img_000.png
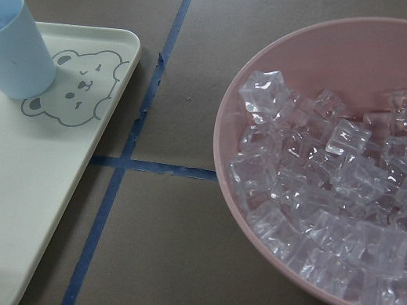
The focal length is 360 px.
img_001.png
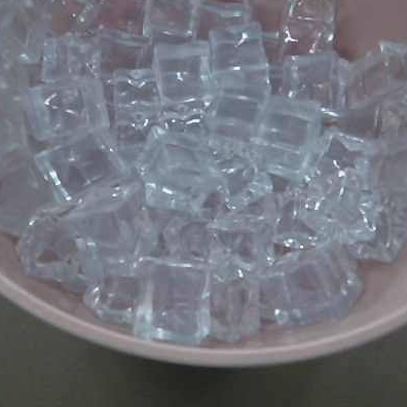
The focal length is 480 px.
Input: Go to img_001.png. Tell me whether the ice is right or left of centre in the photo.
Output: Left.
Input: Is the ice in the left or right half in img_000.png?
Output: Right.
